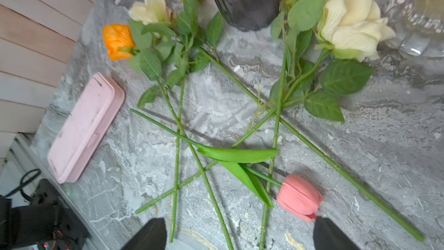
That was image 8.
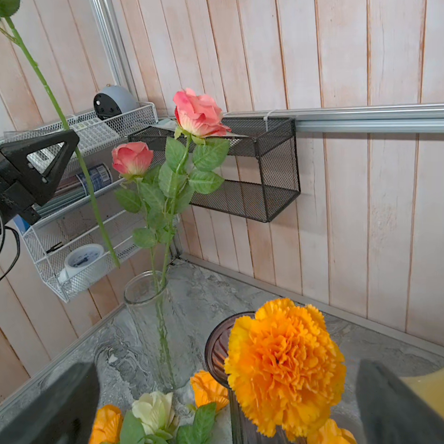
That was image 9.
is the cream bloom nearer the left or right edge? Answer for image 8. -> Right.
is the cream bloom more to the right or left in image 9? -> Left.
